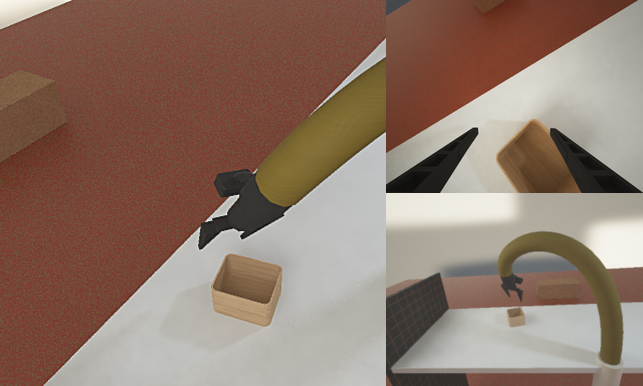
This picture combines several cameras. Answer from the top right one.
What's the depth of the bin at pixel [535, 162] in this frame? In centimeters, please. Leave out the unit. 19.5
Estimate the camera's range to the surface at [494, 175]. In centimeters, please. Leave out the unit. 20.5
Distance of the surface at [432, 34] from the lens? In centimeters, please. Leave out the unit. 202.6
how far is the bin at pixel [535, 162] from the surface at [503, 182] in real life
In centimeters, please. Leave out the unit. 7.3
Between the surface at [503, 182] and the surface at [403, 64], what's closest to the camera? surface at [503, 182]
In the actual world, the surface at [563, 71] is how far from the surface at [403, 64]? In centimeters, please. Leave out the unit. 280.3
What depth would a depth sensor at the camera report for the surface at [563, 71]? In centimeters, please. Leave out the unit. 24.6
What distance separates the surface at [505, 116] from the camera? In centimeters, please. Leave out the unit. 24.0
